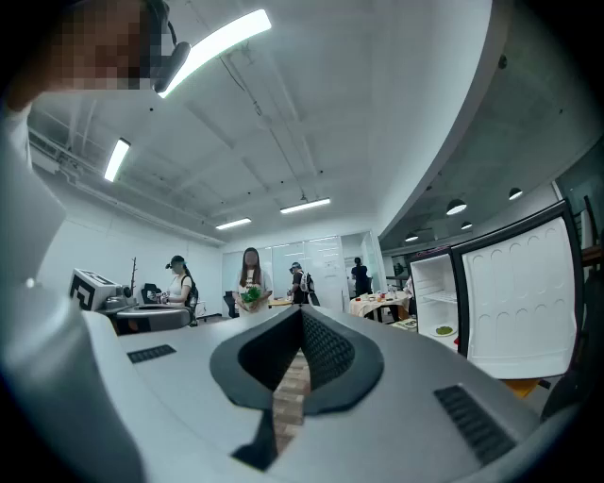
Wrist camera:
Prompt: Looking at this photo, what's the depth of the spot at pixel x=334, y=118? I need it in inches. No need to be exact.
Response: approximately 85 in

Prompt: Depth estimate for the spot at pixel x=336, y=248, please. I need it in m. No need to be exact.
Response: approximately 3.97 m

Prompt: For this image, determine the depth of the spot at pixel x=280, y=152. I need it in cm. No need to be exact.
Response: approximately 282 cm

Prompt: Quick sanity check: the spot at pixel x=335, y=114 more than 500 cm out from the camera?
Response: no

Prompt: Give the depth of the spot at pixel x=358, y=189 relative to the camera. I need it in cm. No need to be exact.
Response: approximately 402 cm

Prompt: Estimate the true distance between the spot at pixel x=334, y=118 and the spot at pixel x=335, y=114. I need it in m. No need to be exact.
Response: approximately 0.08 m

